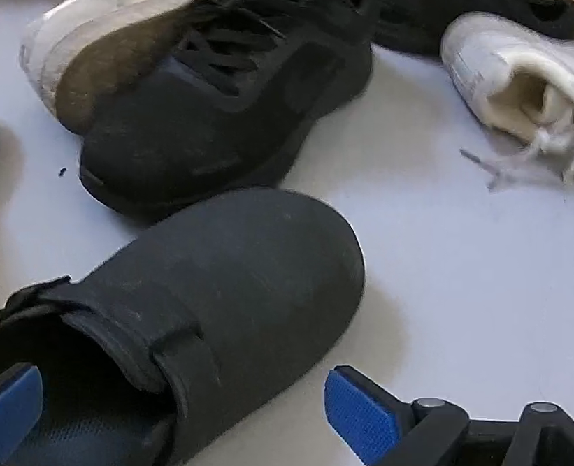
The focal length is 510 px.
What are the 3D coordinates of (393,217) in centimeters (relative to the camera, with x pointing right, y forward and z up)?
(7.8, 36.9, 1.1)

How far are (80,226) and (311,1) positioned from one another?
211 mm

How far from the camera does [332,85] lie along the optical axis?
37.7cm

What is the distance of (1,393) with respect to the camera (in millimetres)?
98

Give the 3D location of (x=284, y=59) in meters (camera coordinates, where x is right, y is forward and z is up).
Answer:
(0.001, 0.323, 0.112)

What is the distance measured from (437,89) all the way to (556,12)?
0.551 ft

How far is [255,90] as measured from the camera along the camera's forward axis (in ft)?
1.040

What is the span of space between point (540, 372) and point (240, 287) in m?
0.232

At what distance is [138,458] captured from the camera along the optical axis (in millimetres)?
175

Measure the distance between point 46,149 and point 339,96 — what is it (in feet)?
0.751

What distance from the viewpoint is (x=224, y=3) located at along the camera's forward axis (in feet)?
1.005

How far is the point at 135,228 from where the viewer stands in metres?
0.321

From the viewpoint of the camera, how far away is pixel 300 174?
375 millimetres

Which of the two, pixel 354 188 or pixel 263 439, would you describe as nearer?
pixel 263 439

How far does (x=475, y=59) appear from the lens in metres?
0.409

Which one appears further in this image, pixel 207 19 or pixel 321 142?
pixel 321 142

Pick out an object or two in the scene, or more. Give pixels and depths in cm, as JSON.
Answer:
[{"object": "black sneaker", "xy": [236, 105], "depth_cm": 31.2}]

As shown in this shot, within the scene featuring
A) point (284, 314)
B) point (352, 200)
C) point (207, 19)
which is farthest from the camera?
point (352, 200)
